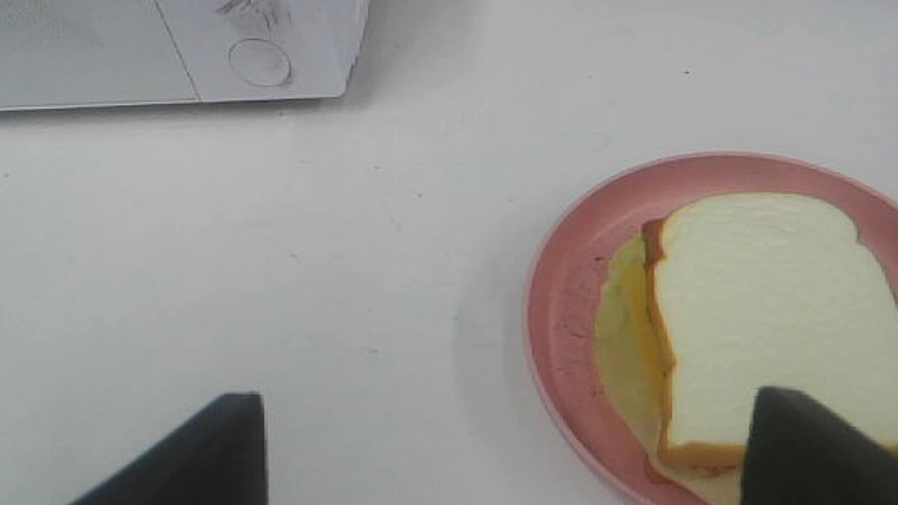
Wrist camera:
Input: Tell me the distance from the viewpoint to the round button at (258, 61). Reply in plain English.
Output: Roughly 50.3 centimeters from the viewpoint.
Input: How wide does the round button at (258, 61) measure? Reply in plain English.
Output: The round button at (258, 61): about 3.5 centimeters.
